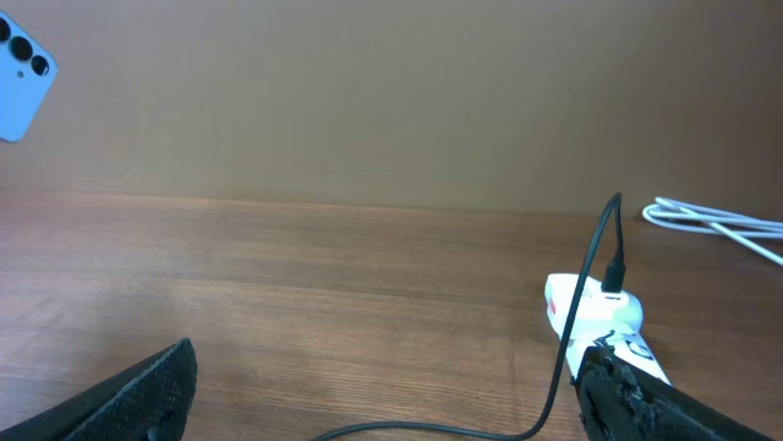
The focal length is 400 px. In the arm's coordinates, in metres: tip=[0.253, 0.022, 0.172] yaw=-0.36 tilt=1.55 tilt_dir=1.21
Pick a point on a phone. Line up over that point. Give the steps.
Phone: at (28, 65)
Where the gripper would land: below the image
Offset right in the image ≈ -0.237 m
Offset up in the image ≈ 0.205 m
Image right, in the arm's axes = (cos(yaw), sin(yaw)) = (cos(-0.36), sin(-0.36)) = (0.936, -0.352)
Image up, in the arm's axes = (-sin(yaw), cos(yaw)) = (0.352, 0.936)
Move = offset right * image right + offset up * image up = -0.237 * (0.936, -0.352) + 0.205 * (0.352, 0.936) = (-0.150, 0.275) m
Goal = tip + move = (0.253, 0.022) + (-0.150, 0.275) = (0.103, 0.297) m
Length of the move = sqrt((-0.150)^2 + 0.275^2) = 0.313 m
Lined up before moving (within 0.02 m)? 0.313 >= 0.02, so no
